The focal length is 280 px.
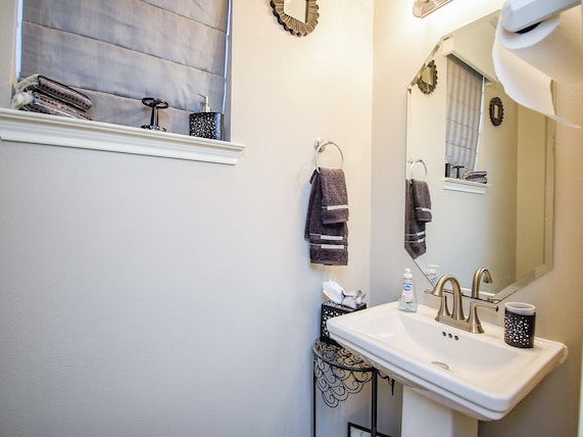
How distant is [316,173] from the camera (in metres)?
1.30

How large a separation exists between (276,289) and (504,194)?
0.96 meters

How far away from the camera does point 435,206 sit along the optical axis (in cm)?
122

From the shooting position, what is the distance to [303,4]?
1.27 metres

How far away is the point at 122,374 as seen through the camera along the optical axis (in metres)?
0.93

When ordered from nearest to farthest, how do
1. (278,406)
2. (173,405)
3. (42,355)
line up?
1. (42,355)
2. (173,405)
3. (278,406)

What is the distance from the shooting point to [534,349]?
82cm

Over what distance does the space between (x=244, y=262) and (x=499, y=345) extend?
92cm

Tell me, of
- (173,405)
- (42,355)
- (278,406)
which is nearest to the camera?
(42,355)

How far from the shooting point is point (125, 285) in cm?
93

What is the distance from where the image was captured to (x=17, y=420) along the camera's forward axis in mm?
805

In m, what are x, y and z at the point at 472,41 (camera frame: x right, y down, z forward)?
(0.72, -0.71, 1.10)

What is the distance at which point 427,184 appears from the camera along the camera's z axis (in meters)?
1.25

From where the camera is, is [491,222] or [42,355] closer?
[42,355]

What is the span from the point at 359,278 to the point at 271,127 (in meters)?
0.89

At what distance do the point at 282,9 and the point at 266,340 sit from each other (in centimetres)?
142

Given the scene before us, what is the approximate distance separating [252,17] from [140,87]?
534 mm

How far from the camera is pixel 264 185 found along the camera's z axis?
1.19m

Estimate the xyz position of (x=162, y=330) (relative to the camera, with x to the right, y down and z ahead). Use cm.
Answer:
(-45, 40, 99)

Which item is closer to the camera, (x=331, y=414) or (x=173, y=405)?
(x=173, y=405)

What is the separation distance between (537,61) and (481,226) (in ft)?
2.21

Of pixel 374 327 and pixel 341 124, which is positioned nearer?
pixel 374 327

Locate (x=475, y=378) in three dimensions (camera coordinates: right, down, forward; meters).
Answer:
(0.54, 0.47, 0.81)
